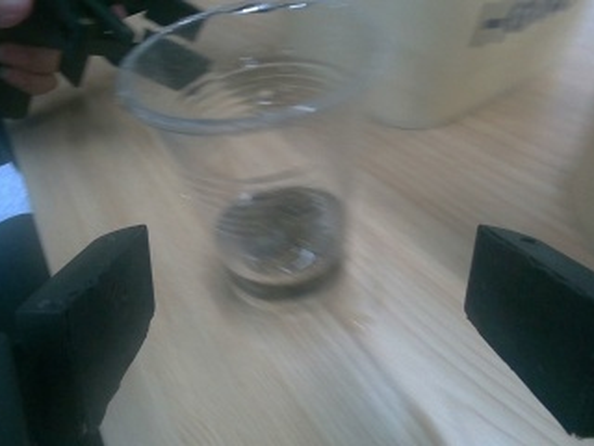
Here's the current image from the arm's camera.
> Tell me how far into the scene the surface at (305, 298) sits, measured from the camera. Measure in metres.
0.218 metres.
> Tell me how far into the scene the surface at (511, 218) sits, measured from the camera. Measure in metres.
0.245 metres.
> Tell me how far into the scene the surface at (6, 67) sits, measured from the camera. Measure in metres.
0.261 metres.
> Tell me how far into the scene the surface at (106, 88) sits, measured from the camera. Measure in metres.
0.375 metres.
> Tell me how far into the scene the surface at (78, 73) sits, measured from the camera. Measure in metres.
0.254 metres.
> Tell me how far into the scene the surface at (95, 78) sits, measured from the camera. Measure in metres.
0.389 metres.
